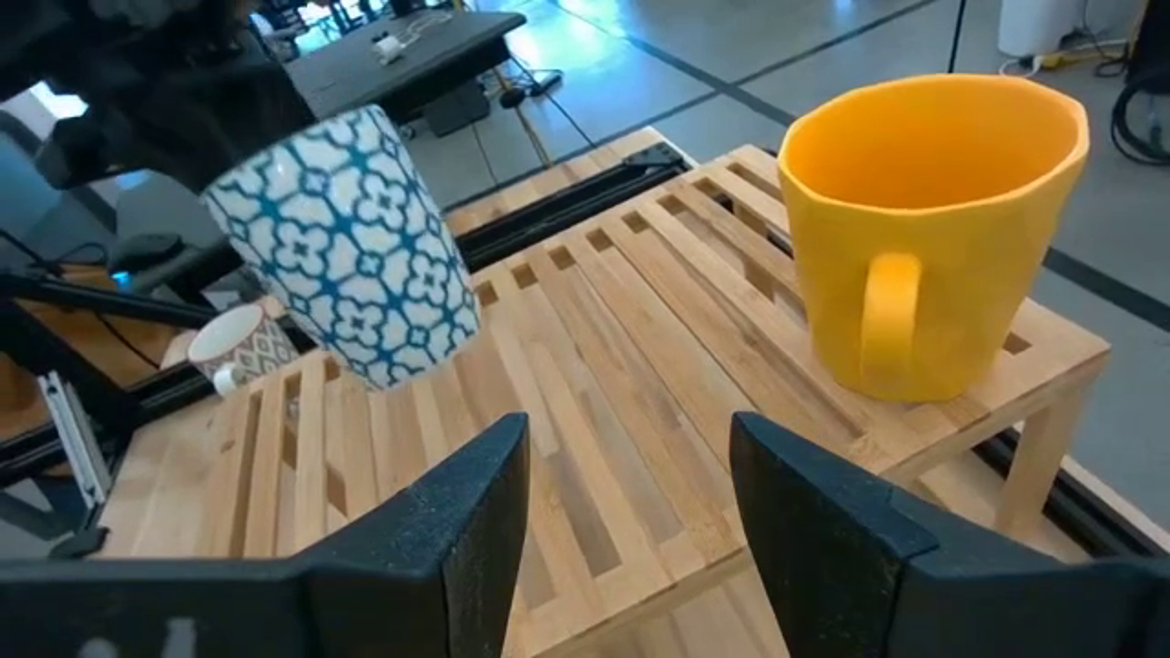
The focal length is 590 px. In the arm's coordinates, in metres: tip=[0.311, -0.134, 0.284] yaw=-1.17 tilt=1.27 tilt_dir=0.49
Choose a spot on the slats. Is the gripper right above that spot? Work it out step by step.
Slats: at (604, 366)
Spot straight below the gripper: below the picture
Offset right in the picture ≈ -0.032 m
Offset up in the picture ≈ 0.152 m
Picture right, in the arm's axes = (cos(yaw), sin(yaw)) = (cos(-1.17), sin(-1.17)) = (0.390, -0.921)
Picture up, in the arm's axes = (-sin(yaw), cos(yaw)) = (0.921, 0.390)
Move = offset right × picture right + offset up × picture up = -0.032 × (0.390, -0.921) + 0.152 × (0.921, 0.390) = (0.128, 0.089) m
New position = tip + move = (0.311, -0.134) + (0.128, 0.089) = (0.439, -0.045) m
Length of the move = √(0.128² + 0.089²) = 0.156 m
Lined up (within 0.02 m)? 0.156 ≥ 0.02, so no
